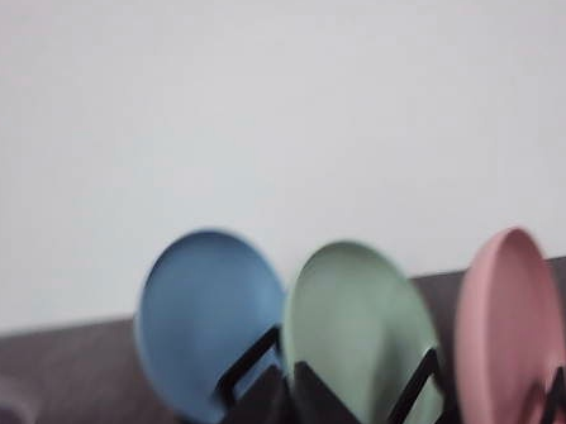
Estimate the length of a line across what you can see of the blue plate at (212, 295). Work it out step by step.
True span ≈ 18.1 cm
Edge pixels: (157, 392), (246, 242)
Span in the image = √((246 − 157)² + (392 − 242)²) = 174 px
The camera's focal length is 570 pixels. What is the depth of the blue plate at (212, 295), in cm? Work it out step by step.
Depth = focal length × true span ÷ span in the image = 570 × 18.1 ÷ 174 = 59.3 cm
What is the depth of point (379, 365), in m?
0.52
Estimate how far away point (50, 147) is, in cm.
79.8
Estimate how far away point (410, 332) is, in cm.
54.3
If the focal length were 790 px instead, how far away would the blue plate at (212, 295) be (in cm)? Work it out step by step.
Depth = focal length × true span ÷ span in the image = 790 × 18.1 ÷ 174 = 82.2 cm
